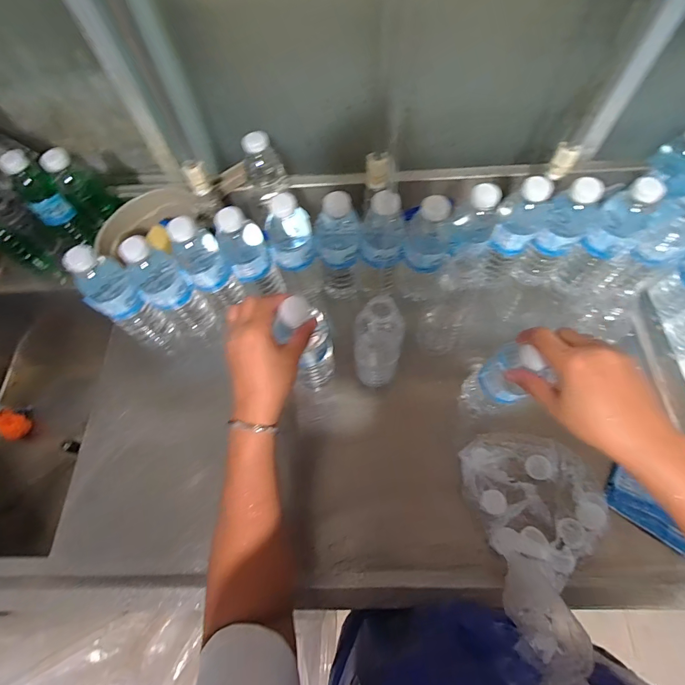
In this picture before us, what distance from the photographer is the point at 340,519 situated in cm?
61.1

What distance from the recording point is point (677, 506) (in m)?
0.29

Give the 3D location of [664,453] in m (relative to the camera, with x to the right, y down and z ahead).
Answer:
(0.248, 0.085, 0.294)

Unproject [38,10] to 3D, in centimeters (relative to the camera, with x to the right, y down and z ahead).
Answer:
(-42.0, -45.9, 51.8)

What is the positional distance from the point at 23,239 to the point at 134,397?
33.9 cm

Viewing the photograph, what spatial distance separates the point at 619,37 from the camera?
527 millimetres

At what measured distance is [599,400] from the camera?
12.36 inches

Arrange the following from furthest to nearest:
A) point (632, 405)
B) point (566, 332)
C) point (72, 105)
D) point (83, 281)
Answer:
point (72, 105)
point (83, 281)
point (566, 332)
point (632, 405)

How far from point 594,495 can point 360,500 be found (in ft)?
1.11

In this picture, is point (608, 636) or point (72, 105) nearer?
point (72, 105)

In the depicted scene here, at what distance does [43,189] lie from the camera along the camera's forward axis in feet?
1.89

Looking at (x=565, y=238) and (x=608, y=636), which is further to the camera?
(x=608, y=636)

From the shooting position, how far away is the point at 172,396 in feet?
2.06

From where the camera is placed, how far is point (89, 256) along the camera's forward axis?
47.1 centimetres

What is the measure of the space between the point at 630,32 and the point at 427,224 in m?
0.40

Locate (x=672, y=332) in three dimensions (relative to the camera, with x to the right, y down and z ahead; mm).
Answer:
(514, -16, 592)

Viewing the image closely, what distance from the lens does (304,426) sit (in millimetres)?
716

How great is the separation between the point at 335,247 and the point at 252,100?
31.9cm

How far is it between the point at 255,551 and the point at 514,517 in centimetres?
33.2

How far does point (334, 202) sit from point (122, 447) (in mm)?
485

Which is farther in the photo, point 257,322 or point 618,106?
point 618,106

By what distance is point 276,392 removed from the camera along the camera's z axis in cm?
38.0

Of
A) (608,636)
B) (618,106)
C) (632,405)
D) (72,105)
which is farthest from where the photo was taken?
(608,636)
